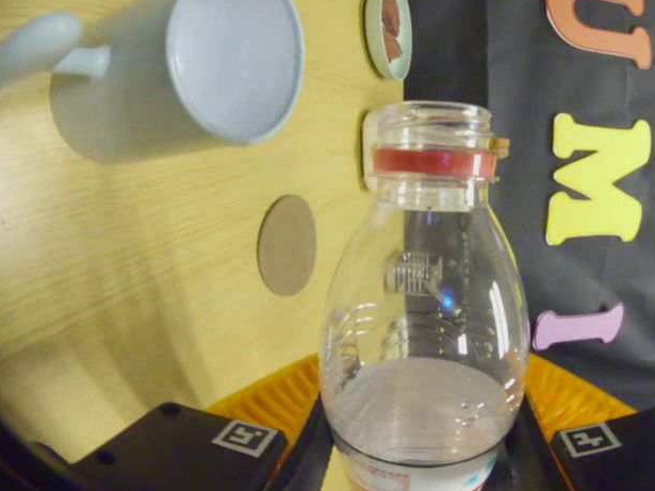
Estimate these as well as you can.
more distant: the point at <610, 255> or the point at <382, 339> ... point at <610, 255>
the point at <391, 68> → the point at <164, 389> length (mm) ... 568
depth of the point at <545, 72> (mm) ... 562
spatial distance the point at <457, 39> to the point at <382, 339> (mm) ... 786
more distant: the point at <391, 68> or the point at <164, 389> ... point at <391, 68>
measured depth of the point at <469, 154> (mm) ... 75
